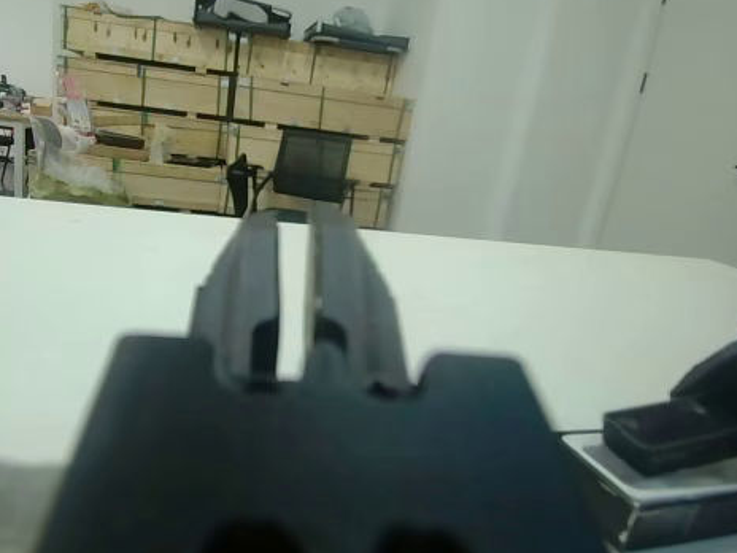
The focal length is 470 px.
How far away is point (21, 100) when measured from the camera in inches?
114.95

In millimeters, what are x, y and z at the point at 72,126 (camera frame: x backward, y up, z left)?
(-2461, 873, 1709)

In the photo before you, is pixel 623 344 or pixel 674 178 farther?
pixel 674 178

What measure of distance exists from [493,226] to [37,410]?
335.5 cm

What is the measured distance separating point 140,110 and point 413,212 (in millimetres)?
1932

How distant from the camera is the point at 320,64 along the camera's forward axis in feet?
10.072

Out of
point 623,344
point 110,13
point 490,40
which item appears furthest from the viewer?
point 490,40

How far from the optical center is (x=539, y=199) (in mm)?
3369

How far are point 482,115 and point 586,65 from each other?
0.703 meters

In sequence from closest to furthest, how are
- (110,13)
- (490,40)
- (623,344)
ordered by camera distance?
(623,344) → (110,13) → (490,40)

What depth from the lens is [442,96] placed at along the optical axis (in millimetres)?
3099

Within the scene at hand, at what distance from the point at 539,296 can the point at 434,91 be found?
2.821m

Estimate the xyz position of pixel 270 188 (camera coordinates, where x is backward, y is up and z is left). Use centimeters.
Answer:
(-296.6, 57.3, 63.0)

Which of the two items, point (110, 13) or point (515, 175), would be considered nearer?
point (110, 13)

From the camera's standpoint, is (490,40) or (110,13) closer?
(110,13)

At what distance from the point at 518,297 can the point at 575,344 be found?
11.4cm

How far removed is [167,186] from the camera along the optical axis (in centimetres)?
286.7

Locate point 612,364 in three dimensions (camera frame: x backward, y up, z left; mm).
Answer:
(-394, -67, -184)

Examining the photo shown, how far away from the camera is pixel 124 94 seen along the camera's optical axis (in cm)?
274.5

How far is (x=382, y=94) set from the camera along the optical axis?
3.217 metres

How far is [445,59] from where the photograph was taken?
303.8 centimetres

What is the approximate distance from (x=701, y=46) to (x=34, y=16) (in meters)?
4.284

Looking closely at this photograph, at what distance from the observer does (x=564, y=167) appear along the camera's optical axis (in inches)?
130.97
